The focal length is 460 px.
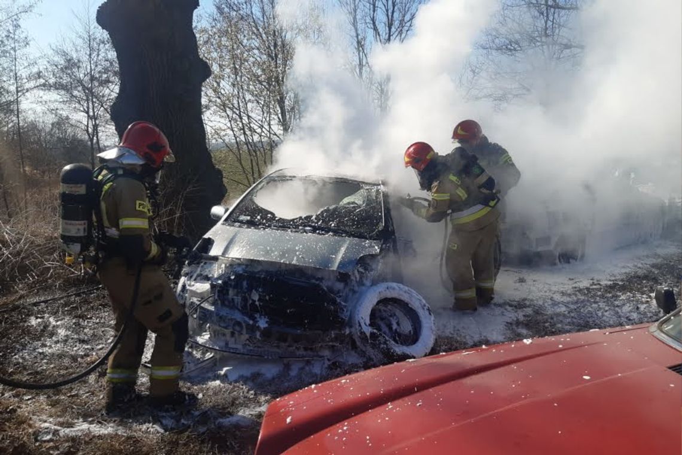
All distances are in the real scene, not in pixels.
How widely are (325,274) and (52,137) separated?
69.9 ft

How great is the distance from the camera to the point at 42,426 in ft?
9.66

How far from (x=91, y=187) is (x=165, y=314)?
1011 mm

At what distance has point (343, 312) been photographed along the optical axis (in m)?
3.68

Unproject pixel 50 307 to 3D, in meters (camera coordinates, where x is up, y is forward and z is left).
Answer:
(-0.90, 5.17, 3.27)

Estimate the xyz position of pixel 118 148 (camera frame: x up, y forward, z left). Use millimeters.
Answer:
(565, 3273, 1583)

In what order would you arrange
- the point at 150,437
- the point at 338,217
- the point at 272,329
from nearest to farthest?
the point at 150,437, the point at 272,329, the point at 338,217

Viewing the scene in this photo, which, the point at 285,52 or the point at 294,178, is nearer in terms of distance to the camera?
the point at 294,178

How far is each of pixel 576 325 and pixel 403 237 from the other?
6.86 ft

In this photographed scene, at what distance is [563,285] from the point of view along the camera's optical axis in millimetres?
6273

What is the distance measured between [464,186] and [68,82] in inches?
762

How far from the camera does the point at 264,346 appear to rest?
12.0 feet

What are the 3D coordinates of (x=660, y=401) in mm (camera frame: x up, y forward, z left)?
(-577, 1526, -1062)

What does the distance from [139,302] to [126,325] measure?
0.62ft

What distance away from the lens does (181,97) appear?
7.38m

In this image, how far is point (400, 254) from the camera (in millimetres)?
4707

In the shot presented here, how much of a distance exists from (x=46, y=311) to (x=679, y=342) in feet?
18.5

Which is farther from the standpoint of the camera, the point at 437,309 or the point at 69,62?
the point at 69,62

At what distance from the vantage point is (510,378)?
1.87 m

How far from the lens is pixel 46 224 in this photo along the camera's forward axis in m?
7.09

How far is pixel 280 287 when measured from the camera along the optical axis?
12.0 ft

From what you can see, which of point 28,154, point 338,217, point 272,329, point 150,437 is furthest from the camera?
point 28,154

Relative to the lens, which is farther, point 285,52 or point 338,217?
point 285,52
